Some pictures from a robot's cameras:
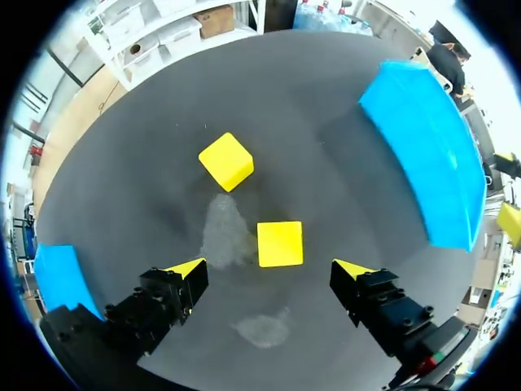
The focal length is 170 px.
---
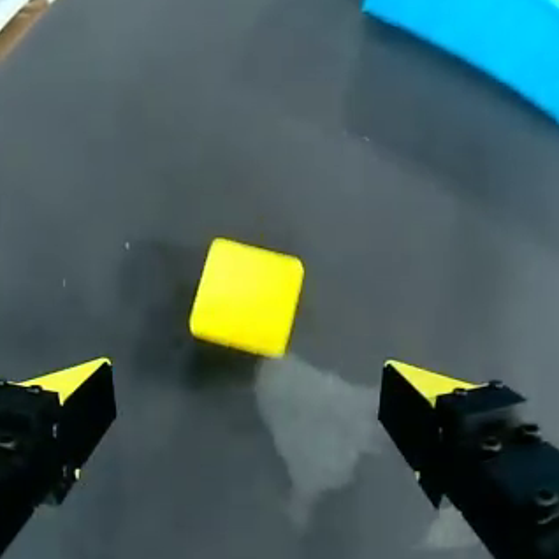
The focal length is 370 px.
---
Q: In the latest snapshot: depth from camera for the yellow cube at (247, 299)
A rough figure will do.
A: 4 inches
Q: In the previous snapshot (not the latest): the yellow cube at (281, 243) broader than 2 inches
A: no
